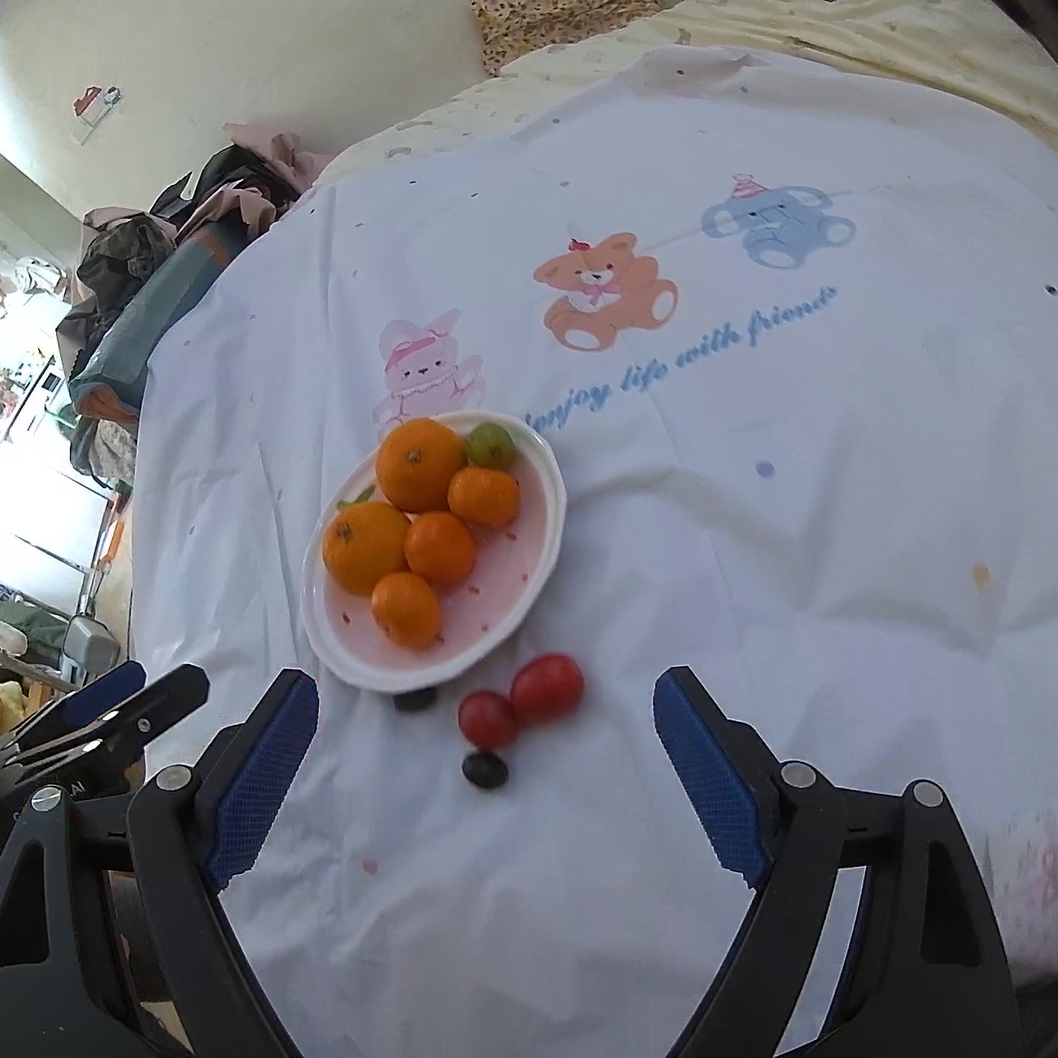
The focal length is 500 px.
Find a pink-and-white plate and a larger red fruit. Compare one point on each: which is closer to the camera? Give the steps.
Pink-and-white plate: at (516, 556), depth ≈ 29.7 cm
Larger red fruit: at (548, 684), depth ≈ 23.1 cm
Depths: 23.1 < 29.7
Closer: larger red fruit
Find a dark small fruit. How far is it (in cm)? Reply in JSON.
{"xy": [485, 769], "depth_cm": 23.3}
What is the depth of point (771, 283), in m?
0.270
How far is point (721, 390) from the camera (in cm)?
26.4
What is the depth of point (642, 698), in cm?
21.5
